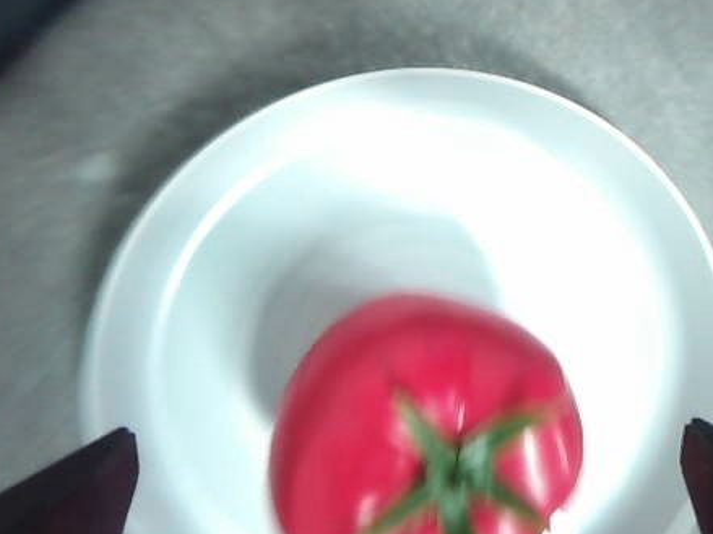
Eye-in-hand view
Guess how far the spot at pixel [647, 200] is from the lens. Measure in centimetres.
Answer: 19.9 centimetres
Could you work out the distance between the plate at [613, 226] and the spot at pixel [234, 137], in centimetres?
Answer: 10.8 centimetres
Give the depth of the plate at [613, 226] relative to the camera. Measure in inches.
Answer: 8.1 inches
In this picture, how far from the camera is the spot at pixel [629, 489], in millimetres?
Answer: 227 millimetres
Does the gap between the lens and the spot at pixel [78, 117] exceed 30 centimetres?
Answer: nope
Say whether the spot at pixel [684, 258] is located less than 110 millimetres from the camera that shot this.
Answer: nope
